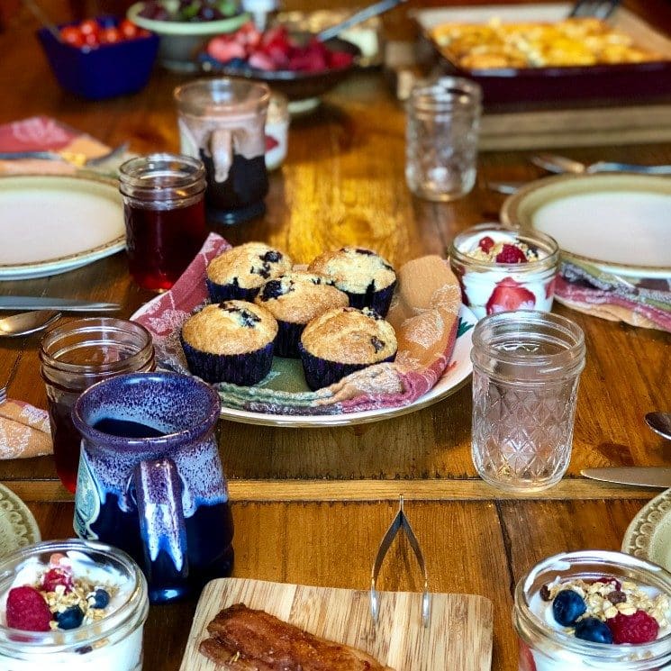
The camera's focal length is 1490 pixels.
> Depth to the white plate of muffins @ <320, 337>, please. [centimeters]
I'd estimate 108.3 cm.
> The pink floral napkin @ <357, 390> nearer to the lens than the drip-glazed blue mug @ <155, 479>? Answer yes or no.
No.
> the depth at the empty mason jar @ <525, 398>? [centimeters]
Around 101.3 cm.
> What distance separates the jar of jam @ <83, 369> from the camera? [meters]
Somewhere near 0.955 m.
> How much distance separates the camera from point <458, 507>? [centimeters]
Estimated at 98.3 cm.
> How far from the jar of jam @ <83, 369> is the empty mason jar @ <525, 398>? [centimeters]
About 29.6 cm.
